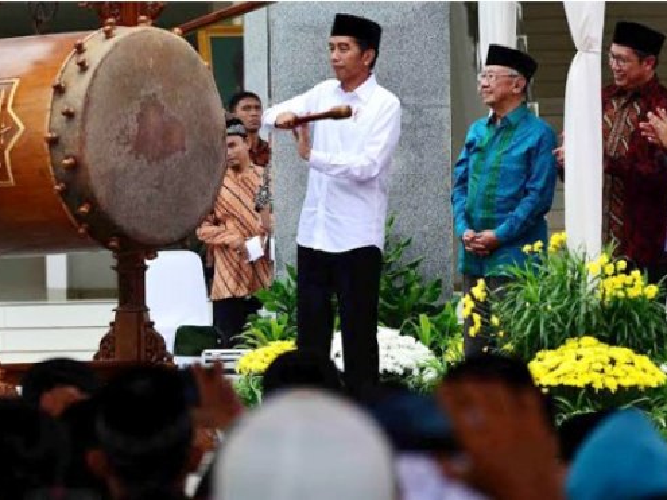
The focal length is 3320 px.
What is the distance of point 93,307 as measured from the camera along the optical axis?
24.1 meters

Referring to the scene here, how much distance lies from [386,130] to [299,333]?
949 mm

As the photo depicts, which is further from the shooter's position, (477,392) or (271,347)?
(271,347)

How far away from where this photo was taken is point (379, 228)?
14.2 meters

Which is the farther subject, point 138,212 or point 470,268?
point 470,268

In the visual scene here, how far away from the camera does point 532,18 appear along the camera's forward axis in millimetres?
26274

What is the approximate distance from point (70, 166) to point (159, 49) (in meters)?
0.77

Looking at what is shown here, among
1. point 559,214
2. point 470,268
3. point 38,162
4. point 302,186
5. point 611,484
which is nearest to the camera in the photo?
point 611,484

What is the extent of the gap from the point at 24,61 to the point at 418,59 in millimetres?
5435

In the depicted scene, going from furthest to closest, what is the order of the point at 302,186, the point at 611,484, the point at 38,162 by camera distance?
the point at 302,186
the point at 38,162
the point at 611,484

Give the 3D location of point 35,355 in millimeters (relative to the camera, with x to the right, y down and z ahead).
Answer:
(-2039, 720, 22764)

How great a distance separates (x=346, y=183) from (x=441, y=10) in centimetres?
364

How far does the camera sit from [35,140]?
481 inches

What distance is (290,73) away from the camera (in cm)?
1778

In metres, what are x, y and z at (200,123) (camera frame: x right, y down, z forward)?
(-0.51, -0.49, 12.79)

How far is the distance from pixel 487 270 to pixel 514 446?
9521 millimetres

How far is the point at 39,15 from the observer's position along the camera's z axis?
13.2 meters

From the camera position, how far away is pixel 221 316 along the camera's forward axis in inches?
703

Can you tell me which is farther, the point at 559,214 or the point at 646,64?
the point at 559,214

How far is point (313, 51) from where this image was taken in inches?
700

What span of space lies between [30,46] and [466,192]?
9.40 feet

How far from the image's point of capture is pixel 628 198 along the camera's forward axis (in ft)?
48.8

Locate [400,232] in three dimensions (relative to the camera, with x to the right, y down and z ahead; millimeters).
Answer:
(358, -93, 17642)
